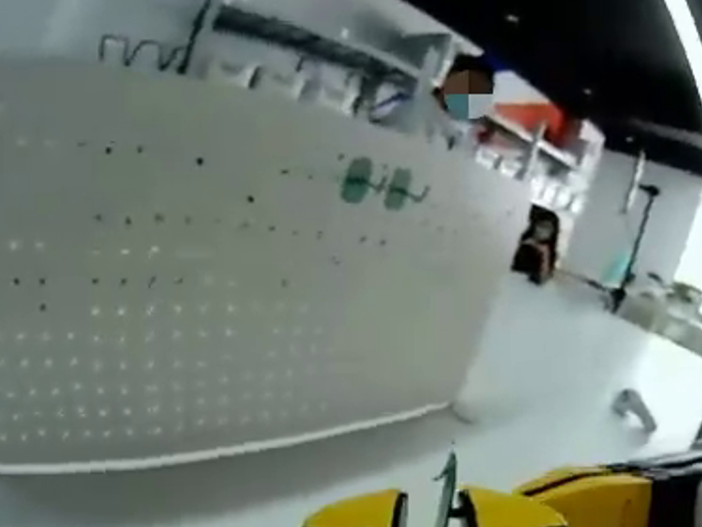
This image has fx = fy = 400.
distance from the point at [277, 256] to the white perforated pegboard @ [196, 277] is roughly 7.8 centimetres
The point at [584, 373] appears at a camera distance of 84.7 centimetres.
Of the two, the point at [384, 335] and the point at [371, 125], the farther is the point at [384, 335].
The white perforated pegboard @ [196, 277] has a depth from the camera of 33.3 centimetres.
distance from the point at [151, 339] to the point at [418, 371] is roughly 35.8 centimetres
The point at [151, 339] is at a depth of 32.6 centimetres.
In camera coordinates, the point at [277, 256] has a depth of 36.9 centimetres.
